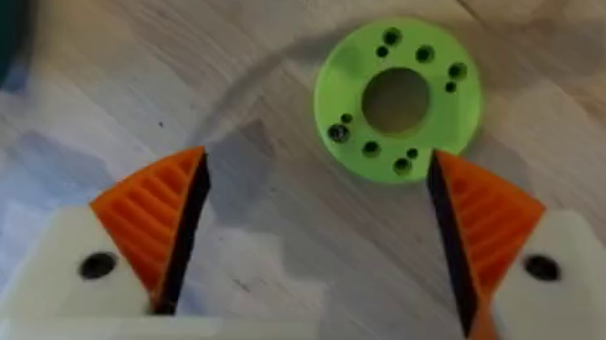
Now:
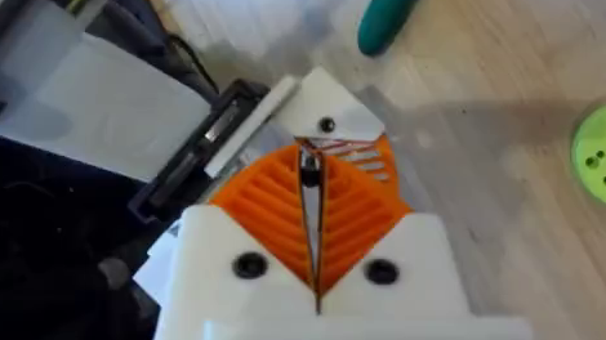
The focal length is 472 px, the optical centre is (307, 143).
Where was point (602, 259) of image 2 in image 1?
[406, 255]
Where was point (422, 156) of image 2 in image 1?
hidden
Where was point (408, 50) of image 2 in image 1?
[54, 65]
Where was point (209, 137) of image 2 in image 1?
out of view
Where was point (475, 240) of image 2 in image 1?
[245, 287]
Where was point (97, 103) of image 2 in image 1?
out of view
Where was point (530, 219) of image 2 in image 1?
[300, 236]
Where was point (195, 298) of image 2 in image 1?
on the gripper
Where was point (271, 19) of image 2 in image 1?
out of view
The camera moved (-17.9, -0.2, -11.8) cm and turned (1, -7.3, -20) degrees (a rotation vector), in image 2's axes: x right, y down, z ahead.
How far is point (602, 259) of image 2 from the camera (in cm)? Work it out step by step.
Same point in image 1: (406, 255)
Lens distortion: small
Without the rotation = (406, 255) rotated by (-1, 7.3, 20) degrees = (422, 306)
Parallax in x = 422 - 602 = -180 px
Pixels from centre = 422 - 307 = 115 px
Depth = (focal length * move right - pixels from centre * move ahead) / parallax = (472 * (-17.9) - 115 * (-11.8)) / (-180) = (-8448.8 - (-1357)) / (-180) = -7091.8 / (-180) = 39.4 cm
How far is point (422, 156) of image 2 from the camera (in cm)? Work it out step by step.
Same point in image 1: hidden, so can't triangulate
Estimated depth ~ 42.1 cm
